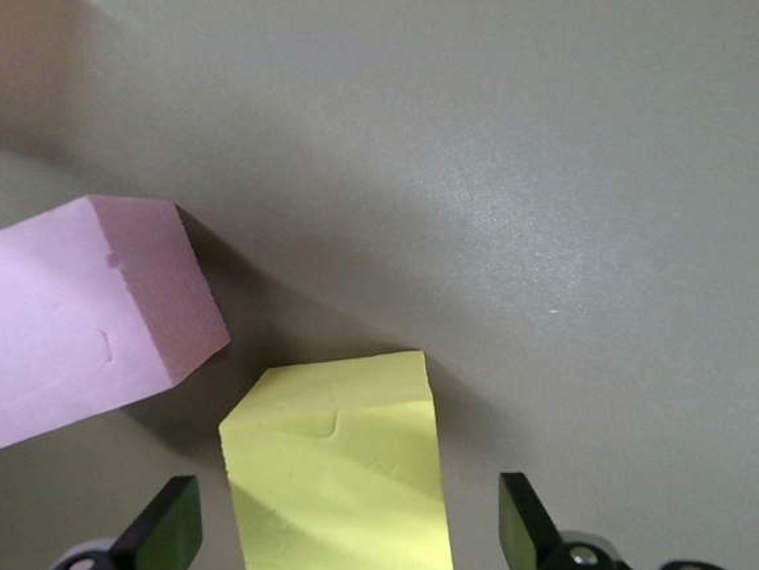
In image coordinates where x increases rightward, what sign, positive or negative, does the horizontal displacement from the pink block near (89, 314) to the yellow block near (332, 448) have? positive
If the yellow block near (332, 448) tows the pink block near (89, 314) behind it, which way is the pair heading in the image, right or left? right
